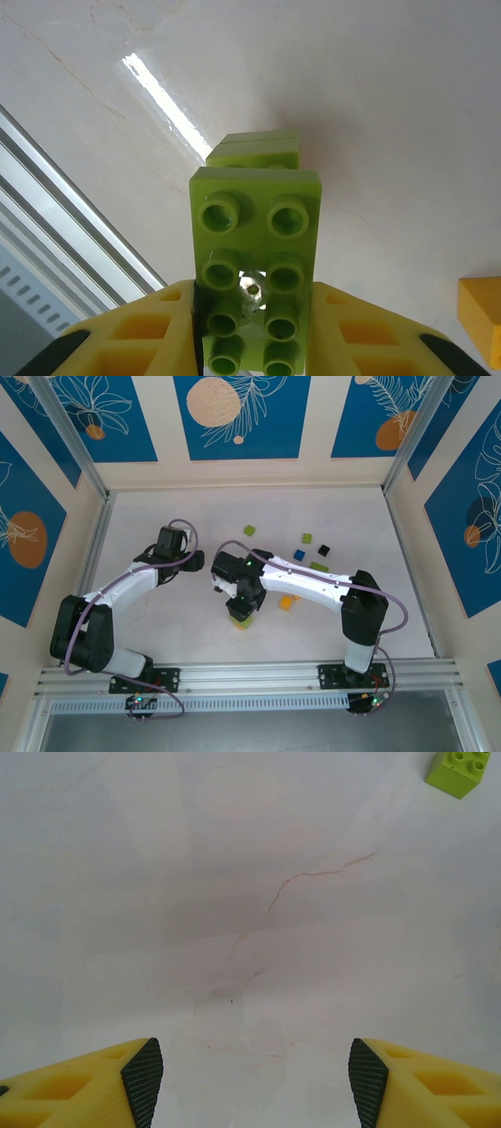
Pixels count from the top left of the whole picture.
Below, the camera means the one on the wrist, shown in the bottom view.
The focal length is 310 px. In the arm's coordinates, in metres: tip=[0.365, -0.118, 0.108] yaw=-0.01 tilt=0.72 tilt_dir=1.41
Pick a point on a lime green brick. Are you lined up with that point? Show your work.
Lime green brick: at (458, 771)
Going straight down, the gripper lands at: (236, 1038)
Gap right in the image ≈ 0.157 m
Gap up in the image ≈ 0.181 m
Image right, in the arm's axes = (cos(yaw), sin(yaw)) = (cos(-0.01), sin(-0.01)) = (1.000, -0.010)
Image up, in the arm's axes = (-sin(yaw), cos(yaw)) = (0.010, 1.000)
Move = gap right · image right + gap up · image up = 0.157 · (1.000, -0.010) + 0.181 · (0.010, 1.000) = (0.159, 0.179) m
Target = tip + move = (0.365, -0.118) + (0.159, 0.179) = (0.524, 0.061) m
Distance to move = √(0.159² + 0.179²) = 0.239 m
Lined up (within 0.02 m)? 0.239 ≥ 0.02, so no
